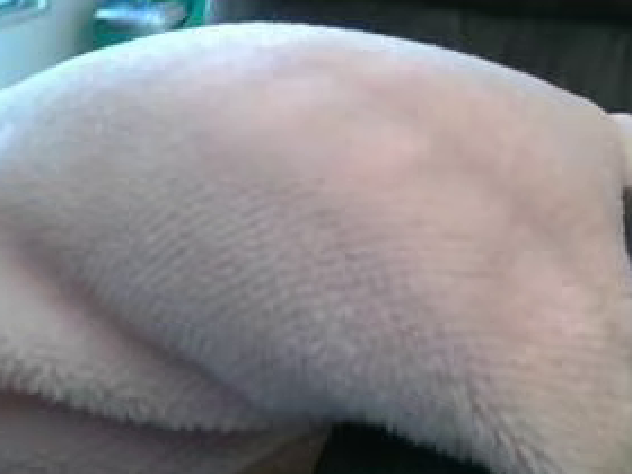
Prompt: What's the z-distance of the point at (104, 260) from the camera? Answer in a sentence.
Response: It's 2.6 inches away.

Prompt: distance from camera to the point at (190, 389)? Tell me briefly.
Response: Close to 2.6 inches.

Prompt: How far away does the point at (267, 301) sit from the point where this was shot? Tell me briefly.
Response: 2.3 inches.

Prompt: Can you tell how far the point at (132, 104) is from the camera? Tell me briefly.
Response: Approximately 2.8 inches.

Prompt: What's the straight distance from the point at (190, 389) over to the point at (104, 260)? Tell me briefly.
Response: About 0.4 inches.

Prompt: How far back from the lens is the point at (30, 463)? Tell me briefly.
Response: Around 2.9 inches.

Prompt: Give me the depth of the point at (116, 98). Tell me briefly.
Response: Depth: 2.8 inches.

Prompt: Looking at this photo, what's the depth of the point at (242, 411)? Answer in a sentence.
Response: The depth is 2.5 inches.

